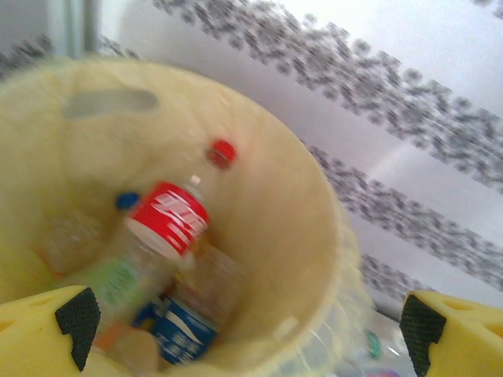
Tell me the distance between the loose red cap at (222, 151) and the red label at (167, 218). Measure in centimetres. A rough figure will do. Say it as you would aloud.
Ten centimetres
Judging by the image, how wide do you think the loose red cap is? Measure in centimetres. A rough figure will do. Say it as you would aloud.
Three centimetres
Which of these two is further from the camera: the blue label at (182, 330), the red label at (167, 218)?
The blue label
Please determine how far apart the blue label at (182, 330) and the bin at (314, 228) are. Measure in centimetres. A rough figure will do. Say it as you would aloud.
Seventeen centimetres
What is the distance between the camera and the loose red cap? Measure in centimetres. A rough figure will do. Say it as you would aloud.
Thirty-three centimetres
